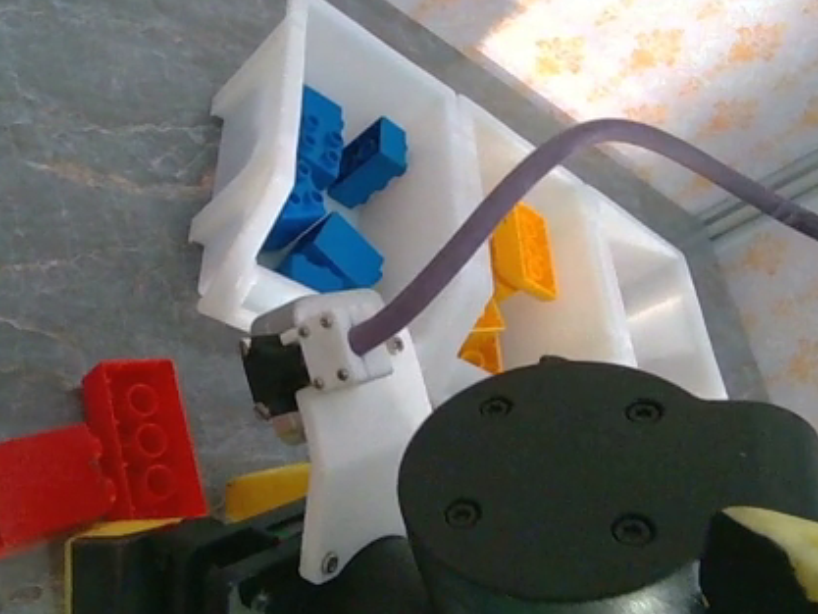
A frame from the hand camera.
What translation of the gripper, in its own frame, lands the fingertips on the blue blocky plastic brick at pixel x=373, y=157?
The gripper should go 2.9 cm right, 6.2 cm down and 34.8 cm forward.
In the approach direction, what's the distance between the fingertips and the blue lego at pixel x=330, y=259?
Roughly 28.0 cm.
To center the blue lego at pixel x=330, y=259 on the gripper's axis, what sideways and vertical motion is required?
The sideways and vertical offset from the gripper's axis to the blue lego at pixel x=330, y=259 is 0.5 cm right and 9.3 cm down.
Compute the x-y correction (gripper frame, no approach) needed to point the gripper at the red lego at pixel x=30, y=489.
The sideways and vertical offset from the gripper's axis to the red lego at pixel x=30, y=489 is 9.2 cm left and 9.8 cm down.
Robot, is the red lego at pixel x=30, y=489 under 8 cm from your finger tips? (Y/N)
N
